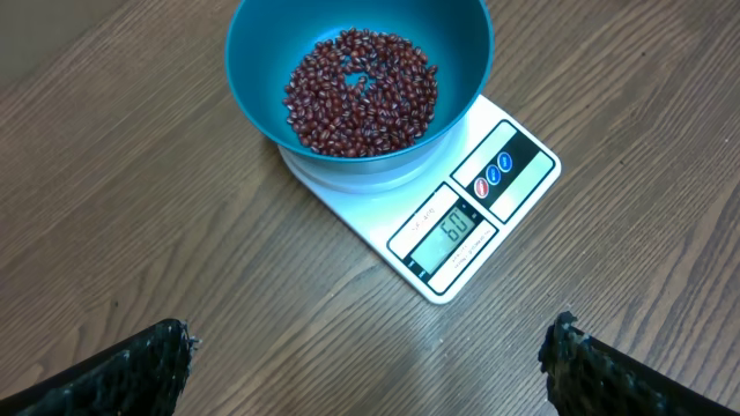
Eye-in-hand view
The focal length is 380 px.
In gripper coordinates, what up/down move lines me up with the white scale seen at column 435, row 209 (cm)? Down 5.2 cm.
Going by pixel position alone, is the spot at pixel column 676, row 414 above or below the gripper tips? Below.
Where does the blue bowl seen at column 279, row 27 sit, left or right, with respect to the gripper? Left.
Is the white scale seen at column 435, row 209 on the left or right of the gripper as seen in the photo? Right.
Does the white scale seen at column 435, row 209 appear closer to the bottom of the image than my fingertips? No.
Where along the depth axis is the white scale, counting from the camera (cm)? 28.1 cm.
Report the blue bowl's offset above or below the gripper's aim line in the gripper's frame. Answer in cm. Up 7.2 cm.
